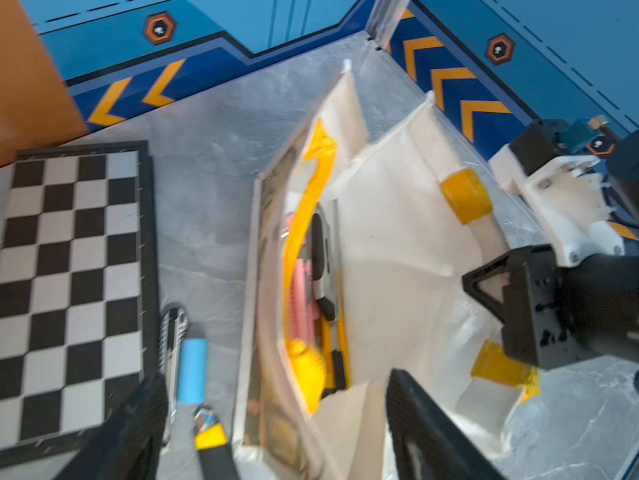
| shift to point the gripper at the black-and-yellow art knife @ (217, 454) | left: 65 mm and down: 282 mm |
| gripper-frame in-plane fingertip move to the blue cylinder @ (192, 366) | left: 93 mm and down: 216 mm |
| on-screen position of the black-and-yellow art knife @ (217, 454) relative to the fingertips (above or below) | below |
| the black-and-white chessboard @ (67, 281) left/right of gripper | left |
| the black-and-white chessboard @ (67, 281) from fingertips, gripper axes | left: 231 mm, down: 145 mm and forward: 220 mm |
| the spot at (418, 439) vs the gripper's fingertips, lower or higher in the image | lower |
